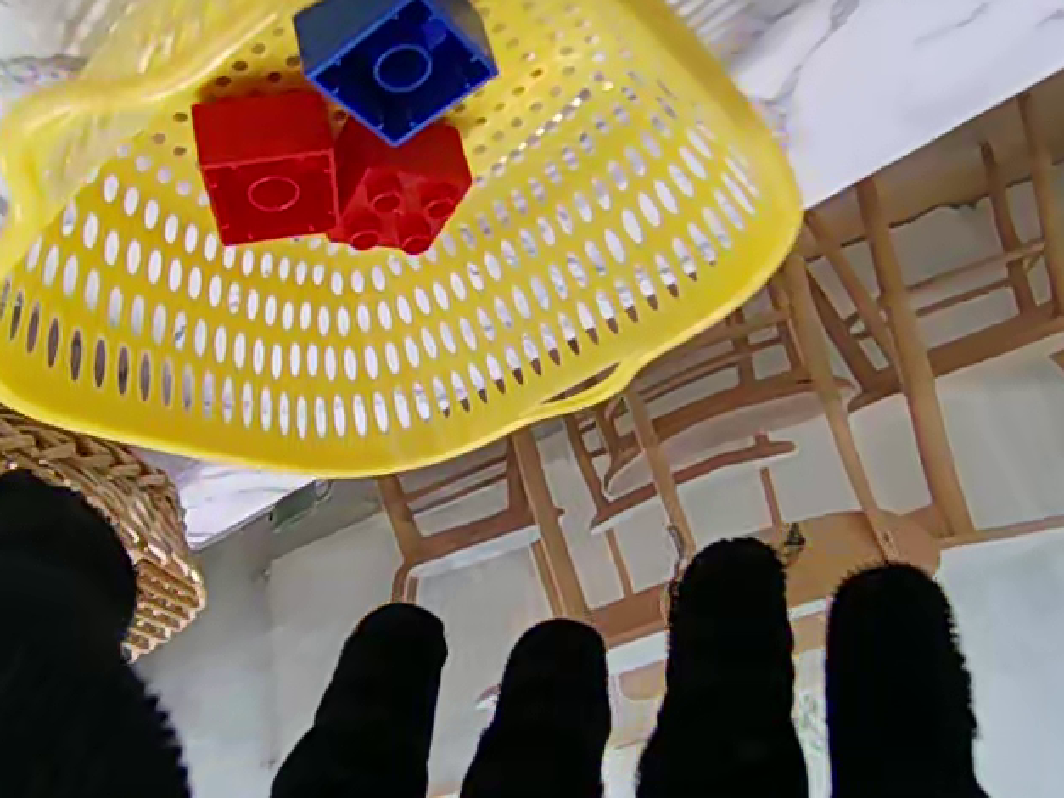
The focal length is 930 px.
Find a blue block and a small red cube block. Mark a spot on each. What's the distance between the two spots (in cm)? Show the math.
Blue block: at (391, 38), depth ~ 19.4 cm
Small red cube block: at (263, 136), depth ~ 22.2 cm
Offset in the image plane ~ 3.5 cm
Depth offset = 22.2 - 19.4 = 2.8 cm
Straight-line distance = sqrt(offset in the image plane**2 + depth offset**2) = sqrt(3.5**2 + 2.8**2) = 4.5 cm
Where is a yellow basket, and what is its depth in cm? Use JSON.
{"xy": [308, 357], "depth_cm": 28.3}
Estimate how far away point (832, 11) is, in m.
0.26
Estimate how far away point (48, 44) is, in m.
0.21
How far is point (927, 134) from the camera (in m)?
0.32
